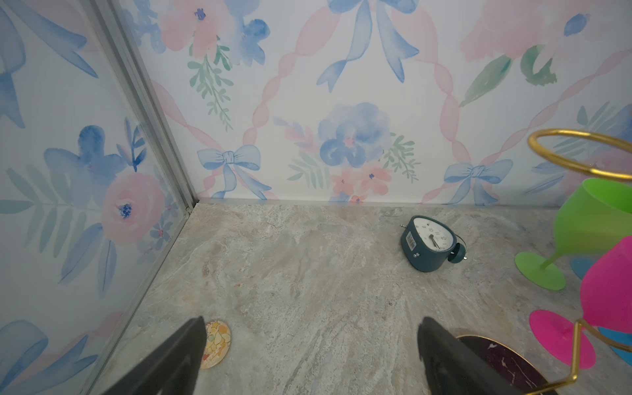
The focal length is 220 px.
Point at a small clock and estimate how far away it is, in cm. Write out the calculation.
Location: (431, 246)
Edges: (403, 250), (453, 233)
Size in pixels = √((453 − 403)² + (250 − 233)²) = 53 px
Physical size ≈ 9.4 cm
Depth = focal length × physical size / size in pixels = 220 × 9.4 / 53 = 39.0 cm
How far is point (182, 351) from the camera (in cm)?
7.8
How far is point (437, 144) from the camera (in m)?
0.472
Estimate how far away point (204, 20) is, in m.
0.353
